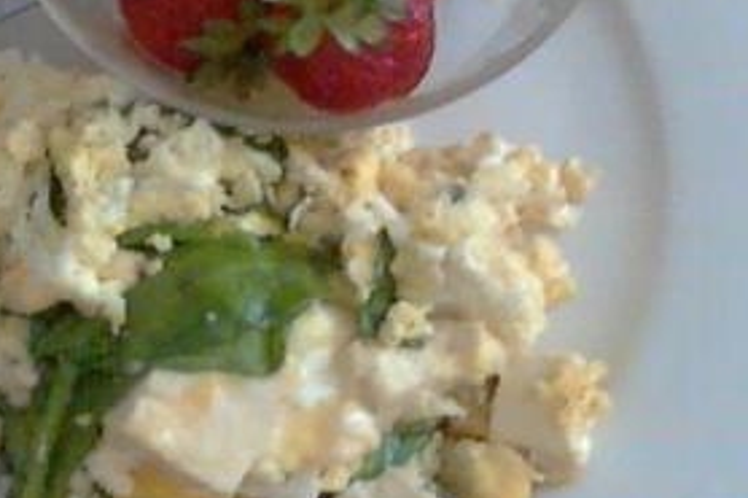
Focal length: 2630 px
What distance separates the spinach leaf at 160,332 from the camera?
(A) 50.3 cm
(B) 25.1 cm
(A) 50.3 cm
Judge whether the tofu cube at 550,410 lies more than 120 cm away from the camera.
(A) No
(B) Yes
(A) No
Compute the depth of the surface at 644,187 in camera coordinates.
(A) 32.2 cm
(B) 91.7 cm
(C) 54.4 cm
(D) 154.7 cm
(C) 54.4 cm
